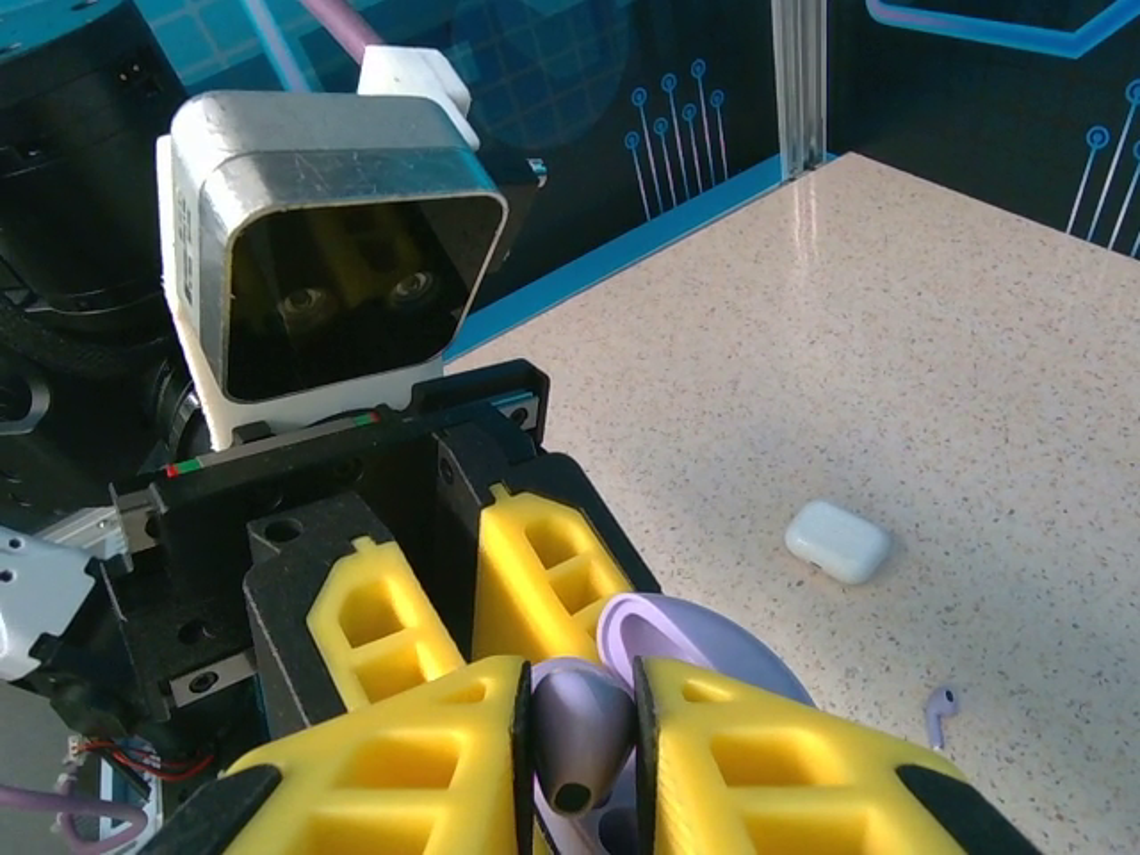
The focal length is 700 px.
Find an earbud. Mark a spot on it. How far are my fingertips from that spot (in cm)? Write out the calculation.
Where the fingertips would meet: pixel (582, 693), depth ≈ 9.3 cm
Earbud: pixel (583, 713), depth ≈ 8.1 cm
Forward = object depth - fingertip depth = 8.1 - 9.3 = -1.2 cm
Right of the fingertips ≈ 0.0 cm
Down from the fingertips ≈ -0.2 cm
Straight-line distance = sqrt(forward^2 + right^2 + down^2) = sqrt((-1.2)^2 + 0.0^2 + (-0.2)^2) = 1.2 cm
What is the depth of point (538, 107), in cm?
67.8
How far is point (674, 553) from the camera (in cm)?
48.4
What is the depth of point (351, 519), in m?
0.126
